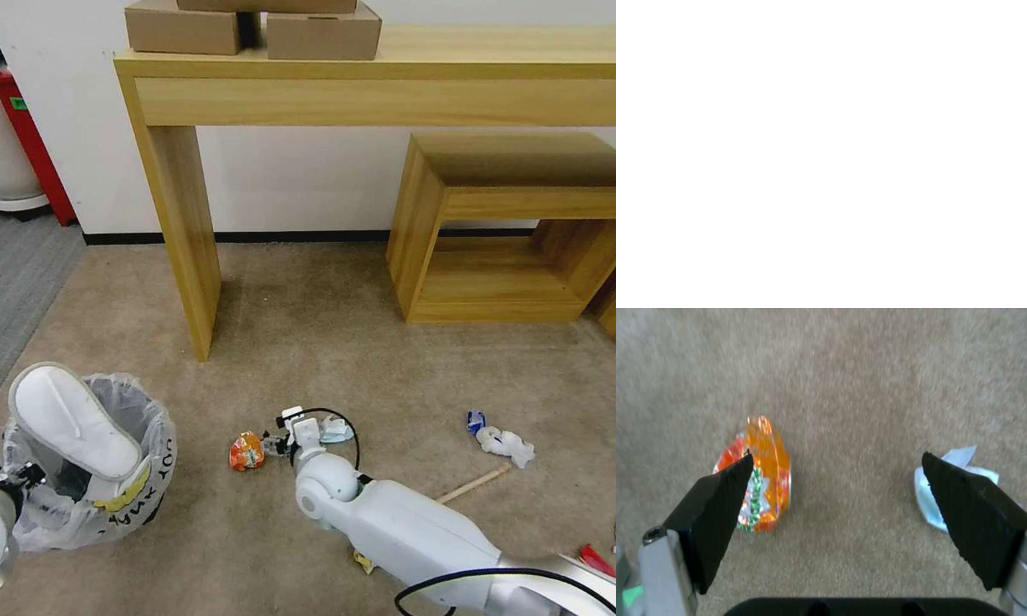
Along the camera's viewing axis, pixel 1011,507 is 76 mm out.
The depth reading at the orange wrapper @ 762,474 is 213 mm.
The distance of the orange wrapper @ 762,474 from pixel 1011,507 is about 190 mm.
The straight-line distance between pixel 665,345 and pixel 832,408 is 264 mm.
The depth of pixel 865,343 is 319 mm.
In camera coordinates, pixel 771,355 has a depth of 309 mm.
